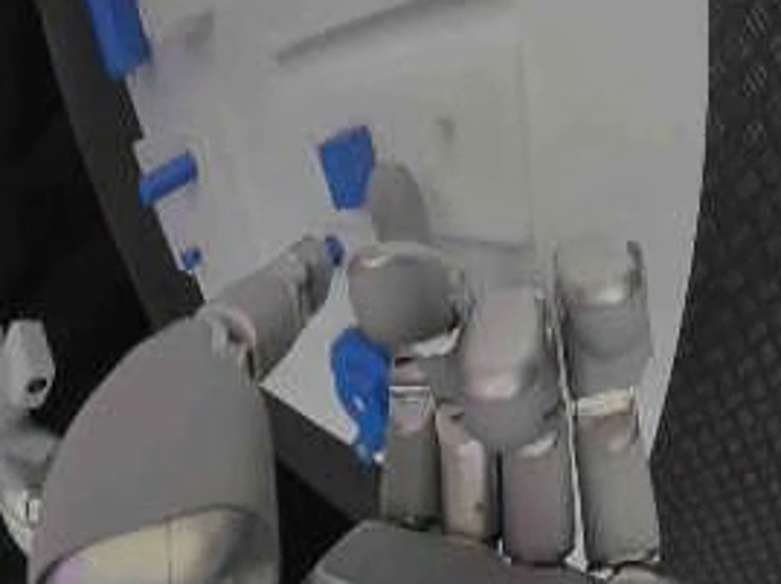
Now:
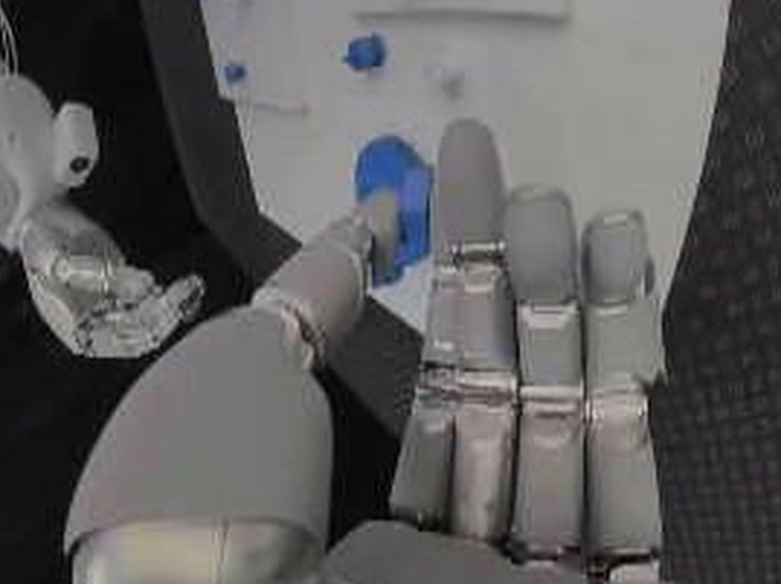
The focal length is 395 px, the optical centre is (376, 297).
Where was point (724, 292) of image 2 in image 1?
[702, 440]
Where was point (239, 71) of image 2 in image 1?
[195, 255]
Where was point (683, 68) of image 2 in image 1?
[650, 271]
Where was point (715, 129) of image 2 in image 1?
[684, 316]
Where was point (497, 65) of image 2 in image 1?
[462, 276]
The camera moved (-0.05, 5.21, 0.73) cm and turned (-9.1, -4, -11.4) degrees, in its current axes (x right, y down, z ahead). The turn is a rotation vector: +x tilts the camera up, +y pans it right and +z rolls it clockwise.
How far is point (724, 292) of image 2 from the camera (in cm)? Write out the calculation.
Same point in image 1: (702, 440)
Lens distortion: too large to triangulate
Estimated depth: about 10.9 cm
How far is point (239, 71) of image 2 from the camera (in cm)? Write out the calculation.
Same point in image 1: (195, 255)
Lens distortion: too large to triangulate
Estimated depth: about 28.3 cm
